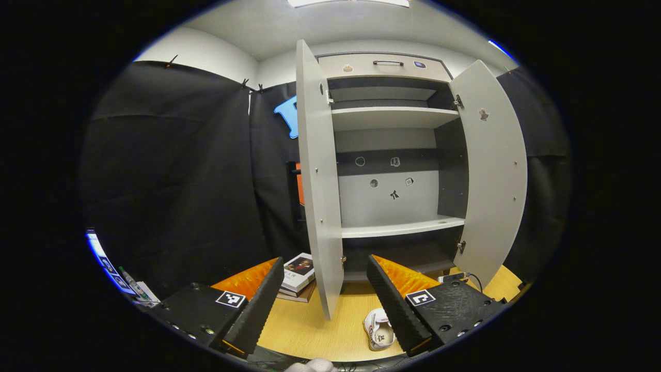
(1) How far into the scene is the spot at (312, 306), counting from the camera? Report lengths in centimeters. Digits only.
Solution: 45.6
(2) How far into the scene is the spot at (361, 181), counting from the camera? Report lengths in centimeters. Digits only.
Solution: 72.3
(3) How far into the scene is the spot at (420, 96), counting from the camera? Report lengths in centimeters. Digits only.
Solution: 53.9
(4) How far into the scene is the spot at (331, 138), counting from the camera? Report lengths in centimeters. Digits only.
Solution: 41.9
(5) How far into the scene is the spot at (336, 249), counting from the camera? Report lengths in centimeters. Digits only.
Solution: 38.2
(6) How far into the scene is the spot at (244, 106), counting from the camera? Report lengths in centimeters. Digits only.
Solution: 82.8
